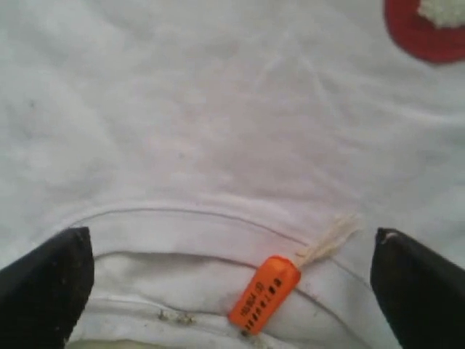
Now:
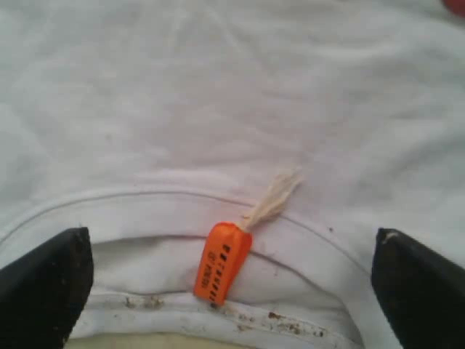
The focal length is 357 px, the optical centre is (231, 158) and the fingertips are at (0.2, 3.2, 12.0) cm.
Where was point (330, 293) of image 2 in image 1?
[363, 342]
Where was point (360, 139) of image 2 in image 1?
[422, 199]
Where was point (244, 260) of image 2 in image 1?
[287, 296]
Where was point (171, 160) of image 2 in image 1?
[236, 186]
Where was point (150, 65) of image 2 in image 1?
[237, 97]
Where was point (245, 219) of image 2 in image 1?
[299, 257]
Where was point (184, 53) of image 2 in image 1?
[271, 92]
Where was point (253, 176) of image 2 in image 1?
[312, 216]
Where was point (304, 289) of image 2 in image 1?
[340, 334]
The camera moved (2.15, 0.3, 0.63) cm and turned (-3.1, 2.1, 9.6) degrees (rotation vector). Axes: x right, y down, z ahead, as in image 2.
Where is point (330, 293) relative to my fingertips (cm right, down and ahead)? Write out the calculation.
Same point in image 1: (363, 342)
Lens distortion: small
With the camera's turn undone = (363, 342) rotated by (3.1, -2.1, -9.6) degrees = (371, 294)
Disparity in x = 371 − 330 = 41 px
Pixels from centre = 371 − 231 = 140 px
Depth = (focal length × move right − pixels from centre × move ahead) / disparity = (357 × 2.15 − 140 × 0.63) / 41 = (767.55 − 88.2) / 41 = 679.35 / 41 = 16.6 cm
Right of the camera = (x − centre x) × depth / focal length = (330 − 231) × 16.6 / 357 = 4.6 cm
Down from the camera = (y − centre y) × depth / focal length = (293 − 158) × 16.6 / 357 = 6.3 cm
From the fingertips = (right, down, depth) − fingertips = (4.6, 6.3, 16.6) − (0.2, 3.2, 12.0) = (4.4, 3.1, 4.6) cm
Between the fingers? no
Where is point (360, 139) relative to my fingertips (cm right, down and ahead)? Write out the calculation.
Same point in image 1: (422, 199)
Lens distortion: small
With the camera's turn undone = (422, 199) rotated by (3.1, -2.1, -9.6) degrees = (408, 148)
Disparity in x = 408 − 360 = 48 px
Pixels from centre = 408 − 231 = 177 px
Depth = (focal length × move right − pixels from centre × move ahead) / disparity = (357 × 2.15 − 177 × 0.63) / 48 = (767.55 − 111.51) / 48 = 656.04 / 48 = 13.7 cm
Right of the camera = (x − centre x) × depth / focal length = (360 − 231) × 13.7 / 357 = 5.0 cm
Down from the camera = (y − centre y) × depth / focal length = (139 − 158) × 13.7 / 357 = -0.7 cm
From the fingertips = (right, down, depth) − fingertips = (5.0, -0.7, 13.7) − (0.2, 3.2, 12.0) = (4.8, -3.9, 1.7) cm
Between the fingers? no
